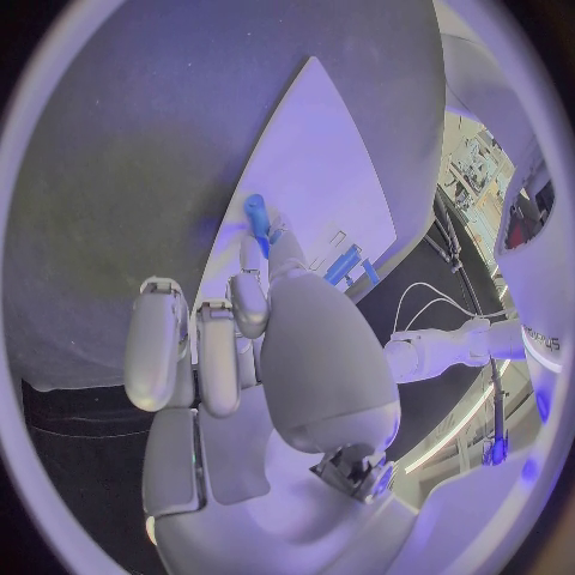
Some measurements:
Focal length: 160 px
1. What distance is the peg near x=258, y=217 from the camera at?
Roughly 10.7 centimeters.
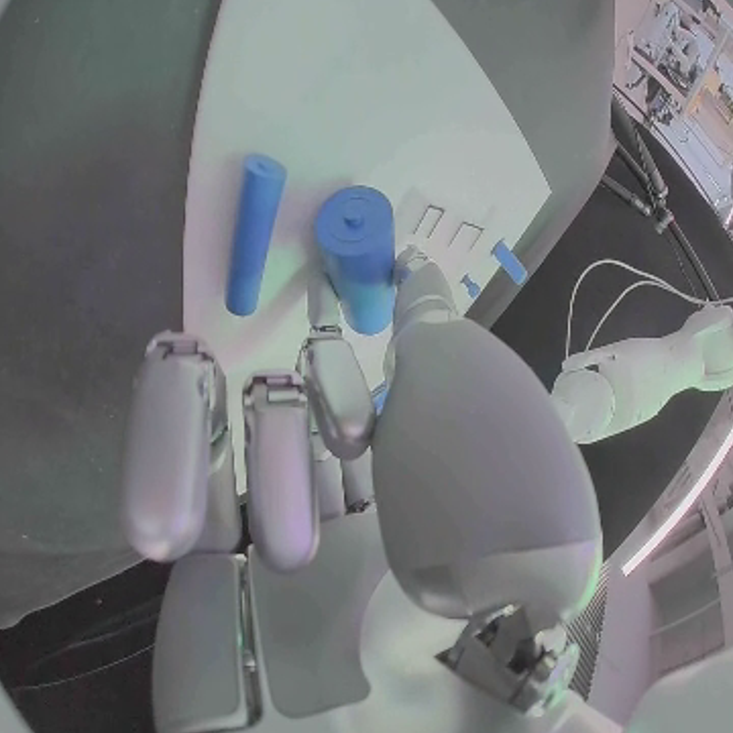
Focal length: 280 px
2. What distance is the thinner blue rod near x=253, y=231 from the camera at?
Roughly 8.3 centimeters.
